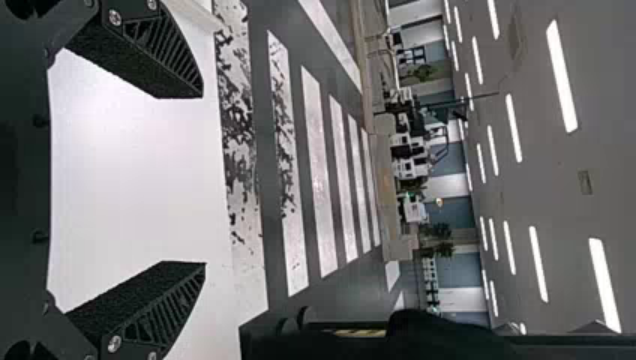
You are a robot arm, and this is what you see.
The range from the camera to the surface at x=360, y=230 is 4.97 m.
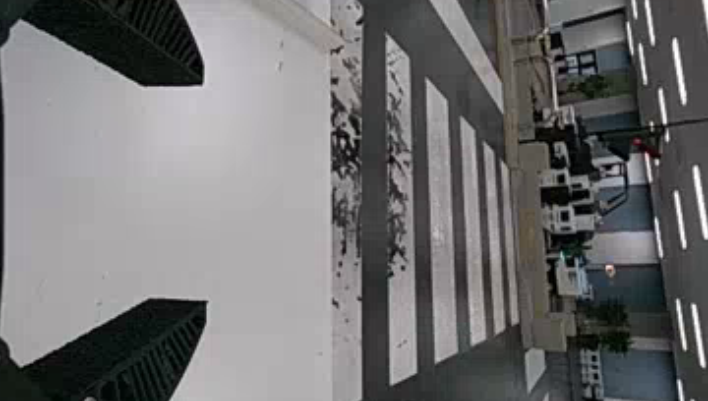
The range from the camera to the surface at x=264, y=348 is 0.58 m.
